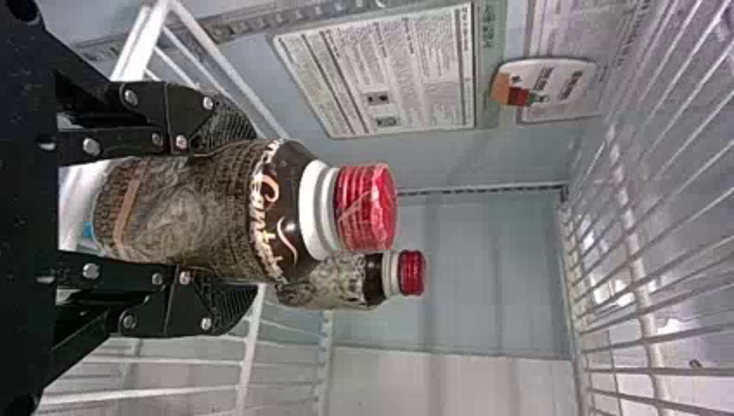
As seen in the photo, which lies farther from the camera: the surface at 92,82 or the surface at 177,257? Use a full sentence. Answer: As for the surface at 92,82 and the surface at 177,257, the farther away is the surface at 177,257.
Looking at this photo, is the surface at 101,35 farther from the camera than the surface at 445,151? Answer: no
What's the distance from my viewpoint to the surface at 364,375, in m? Use a full sentence. Answer: The surface at 364,375 has a depth from the camera of 0.431 meters.
Who's closer to the camera, the surface at 348,56 or the surface at 433,141? Use a full sentence. Answer: Of the surface at 348,56 and the surface at 433,141, the shallower in depth is the surface at 348,56.
Judging from the image, how far is the surface at 364,375 from the surface at 101,35, in m? Use a full sentence. Answer: The surface at 101,35 lies at a distance from the surface at 364,375 of about 0.405 meters.
distance the surface at 433,141 and the surface at 92,82
Measure in m. Use a full sentence. Answer: A string stretched from the surface at 433,141 to the surface at 92,82 would measure 0.303 meters.
